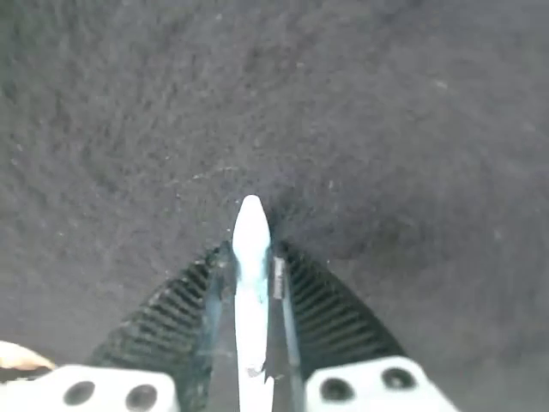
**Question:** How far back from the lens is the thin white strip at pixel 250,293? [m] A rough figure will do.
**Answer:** 0.14 meters

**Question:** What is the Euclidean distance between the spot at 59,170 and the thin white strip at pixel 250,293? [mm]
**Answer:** 86 millimeters

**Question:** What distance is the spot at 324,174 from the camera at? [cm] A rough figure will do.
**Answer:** 13 centimeters

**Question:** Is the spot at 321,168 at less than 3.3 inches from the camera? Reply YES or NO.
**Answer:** NO

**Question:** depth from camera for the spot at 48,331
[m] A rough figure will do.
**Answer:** 0.20 meters

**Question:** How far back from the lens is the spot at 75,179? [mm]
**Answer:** 149 millimeters

